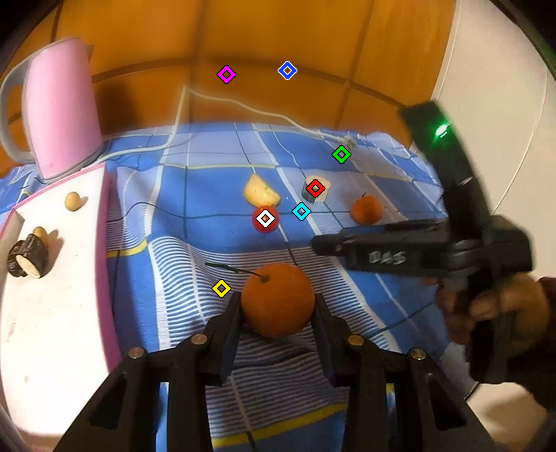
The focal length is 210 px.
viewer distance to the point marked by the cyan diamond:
9.6 in
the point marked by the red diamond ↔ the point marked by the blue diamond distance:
14.0 in
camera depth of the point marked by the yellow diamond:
5.7 in
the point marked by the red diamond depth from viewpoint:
9.8 in
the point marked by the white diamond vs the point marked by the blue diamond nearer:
The point marked by the white diamond
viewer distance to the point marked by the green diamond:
16.2 in
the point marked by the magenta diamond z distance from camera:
13.7 in
